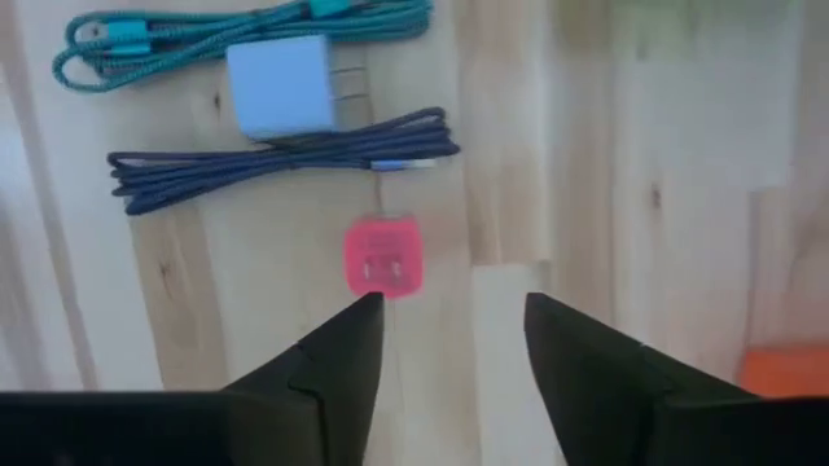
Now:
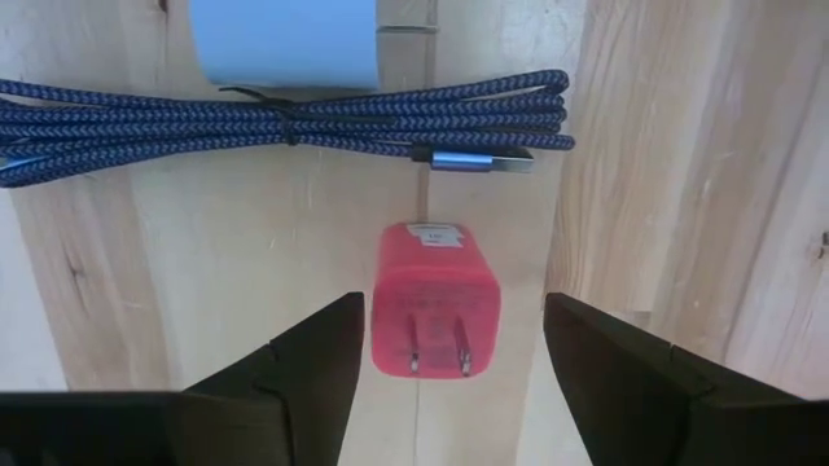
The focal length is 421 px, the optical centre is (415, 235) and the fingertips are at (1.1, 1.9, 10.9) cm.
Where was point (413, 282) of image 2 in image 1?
[367, 233]
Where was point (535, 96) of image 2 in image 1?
[427, 122]
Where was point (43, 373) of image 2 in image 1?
[141, 347]
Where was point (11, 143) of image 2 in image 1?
[131, 187]
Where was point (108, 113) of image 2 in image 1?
[187, 162]
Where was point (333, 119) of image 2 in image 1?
[314, 150]
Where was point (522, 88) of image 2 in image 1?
[419, 119]
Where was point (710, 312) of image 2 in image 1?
[592, 254]
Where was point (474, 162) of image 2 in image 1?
[397, 164]
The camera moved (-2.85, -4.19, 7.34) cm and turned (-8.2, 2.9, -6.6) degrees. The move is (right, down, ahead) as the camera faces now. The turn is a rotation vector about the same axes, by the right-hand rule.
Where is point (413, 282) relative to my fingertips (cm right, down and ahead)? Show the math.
Match in image 1: (367, 233)
Lens distortion: small
With the camera's turn undone = (367, 233) rotated by (8.2, -2.9, 6.6) degrees = (349, 165)
Disparity in y = 165 - 282 = -117 px
Pixels from centre = 165 - 235 = -70 px
Depth = (focal length · move down - pixels from centre · move ahead) / disparity = (421 · (-4.19) - (-70) · 7.34) / (-117) = (-1763.99 - (-513.8)) / (-117) = -1250.19 / (-117) = 10.7 cm
Right of the camera = (x - centre x) · depth / focal length = (413 - 415) · 10.7 / 421 = -0.1 cm
Down from the camera = (y - centre y) · depth / focal length = (282 - 235) · 10.7 / 421 = 1.2 cm
Offset = (right, down, depth) - fingertips = (-0.1, 1.2, 10.7) - (1.1, 1.9, 10.9) = (-1.2, -0.7, -0.2) cm
Would closing now pinch that exact spot? yes
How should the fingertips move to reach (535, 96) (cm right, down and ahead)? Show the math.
Match in image 1: (427, 122)
Lens distortion: small
With the camera's turn undone = (427, 122) rotated by (8.2, -2.9, 6.6) degrees = (423, 56)
Disparity in x = 423 - 535 = -112 px
Pixels from centre = 423 - 415 = 8 px
Depth = (focal length · move right - pixels from centre · move ahead) / disparity = (421 · (-2.85) - 8 · 7.34) / (-112) = (-1199.85 - 58.72) / (-112) = -1258.57 / (-112) = 11.2 cm
Right of the camera = (x - centre x) · depth / focal length = (535 - 415) · 11.2 / 421 = 3.2 cm
Down from the camera = (y - centre y) · depth / focal length = (96 - 235) · 11.2 / 421 = -3.7 cm
Offset = (right, down, depth) - fingertips = (3.2, -3.7, 11.2) - (1.1, 1.9, 10.9) = (2.1, -5.6, 0.3) cm
Would closing now pinch that exact spot? no
